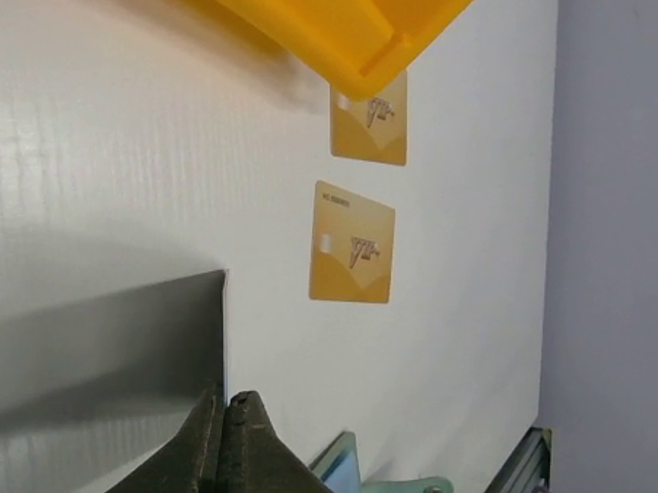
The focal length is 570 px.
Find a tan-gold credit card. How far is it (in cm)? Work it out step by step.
Pixel: (353, 226)
Endpoints: (349, 300), (356, 194)
Apparent size = sqrt((356 - 349)**2 + (300 - 194)**2) = 106 px
Real size ~ 5.3 cm
Depth = focal length * real size / apparent size = 570 * 5.3 / 106 = 28.5 cm
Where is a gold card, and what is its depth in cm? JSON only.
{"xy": [369, 127], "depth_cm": 29.1}
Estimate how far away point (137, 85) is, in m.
0.17
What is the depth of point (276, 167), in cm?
23.0
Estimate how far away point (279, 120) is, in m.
0.23
